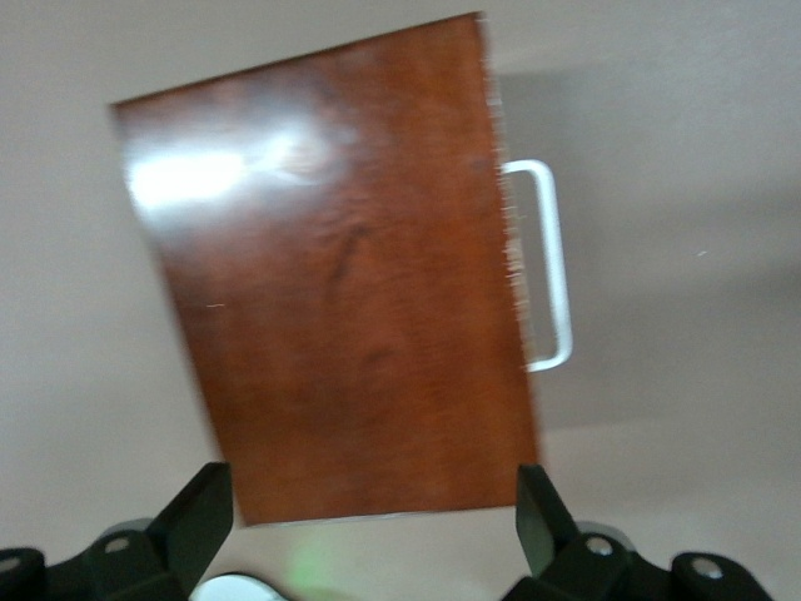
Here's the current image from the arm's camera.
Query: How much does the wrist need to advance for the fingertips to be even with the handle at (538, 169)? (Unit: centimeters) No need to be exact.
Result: The handle at (538, 169): 36 cm.
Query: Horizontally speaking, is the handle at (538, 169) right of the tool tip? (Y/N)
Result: Y.
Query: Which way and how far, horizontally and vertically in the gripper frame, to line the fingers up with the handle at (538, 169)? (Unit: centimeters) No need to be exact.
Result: The gripper should go 15 cm to the right and 17 cm up.
